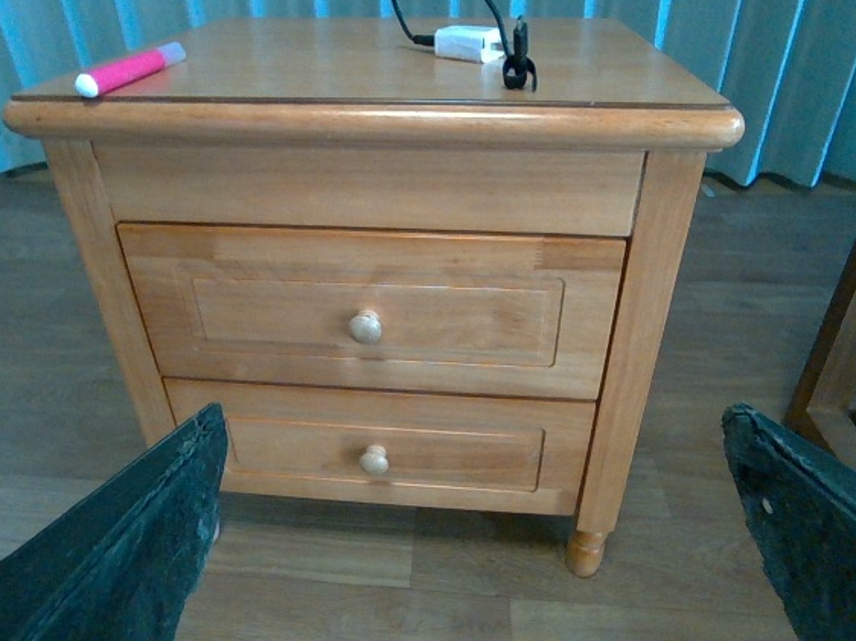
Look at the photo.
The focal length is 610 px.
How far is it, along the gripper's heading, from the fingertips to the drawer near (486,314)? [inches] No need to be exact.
Roughly 12 in.
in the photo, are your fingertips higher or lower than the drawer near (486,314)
Lower.
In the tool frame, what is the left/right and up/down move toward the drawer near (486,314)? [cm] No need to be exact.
Right by 4 cm, down by 18 cm.
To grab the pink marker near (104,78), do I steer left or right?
Left.
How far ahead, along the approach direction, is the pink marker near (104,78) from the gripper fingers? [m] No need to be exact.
Roughly 0.35 m.
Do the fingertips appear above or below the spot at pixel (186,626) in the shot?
Above.
